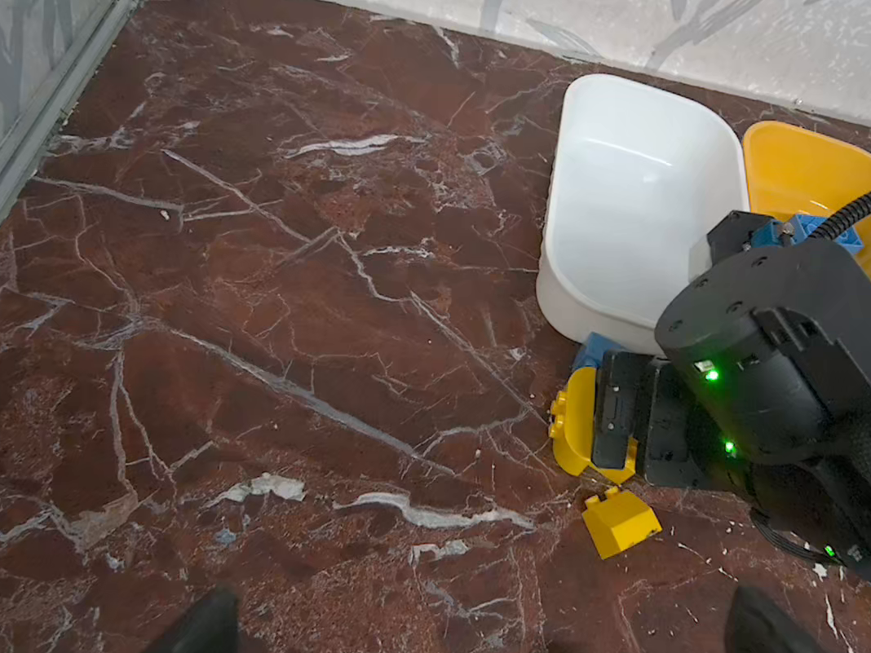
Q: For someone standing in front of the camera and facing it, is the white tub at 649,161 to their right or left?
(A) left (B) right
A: (A)
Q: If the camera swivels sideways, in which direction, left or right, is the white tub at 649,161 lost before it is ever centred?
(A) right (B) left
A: (B)
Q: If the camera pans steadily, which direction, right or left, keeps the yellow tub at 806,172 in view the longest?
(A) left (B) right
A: (B)
